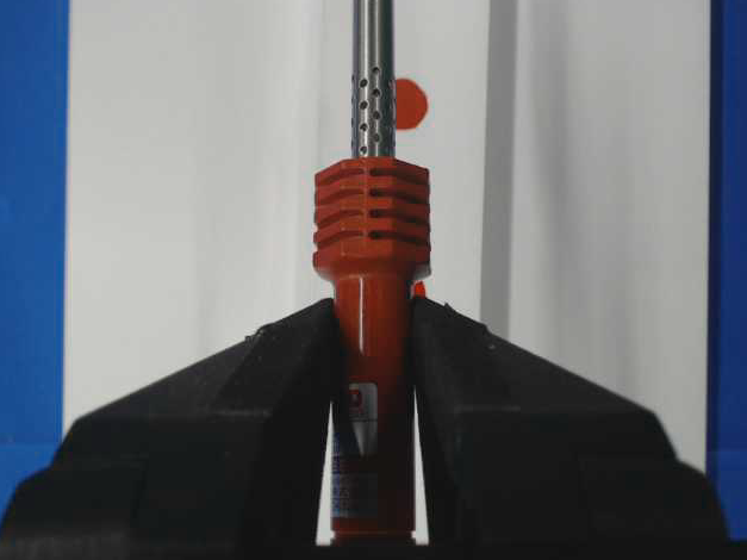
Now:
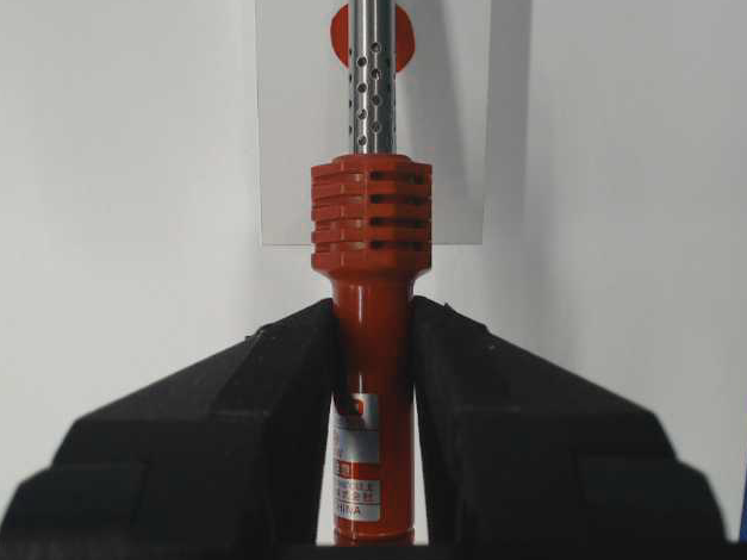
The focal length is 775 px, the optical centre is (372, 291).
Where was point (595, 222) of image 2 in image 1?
hidden
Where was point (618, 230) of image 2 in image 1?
hidden
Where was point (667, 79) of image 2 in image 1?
[618, 331]
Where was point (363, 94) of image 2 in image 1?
moved
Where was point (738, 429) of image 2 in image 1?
out of view
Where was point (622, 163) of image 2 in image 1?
hidden
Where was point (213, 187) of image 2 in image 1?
hidden
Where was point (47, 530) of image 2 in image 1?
on the gripper
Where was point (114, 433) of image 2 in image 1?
on the gripper
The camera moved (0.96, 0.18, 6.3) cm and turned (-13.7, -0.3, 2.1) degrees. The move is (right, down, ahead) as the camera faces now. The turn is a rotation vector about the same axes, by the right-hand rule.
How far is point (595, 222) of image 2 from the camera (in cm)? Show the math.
Match in image 1: hidden, so can't triangulate
Estimated depth ≈ 20.8 cm
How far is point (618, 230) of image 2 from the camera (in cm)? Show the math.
Match in image 1: hidden, so can't triangulate
Estimated depth ≈ 20.9 cm
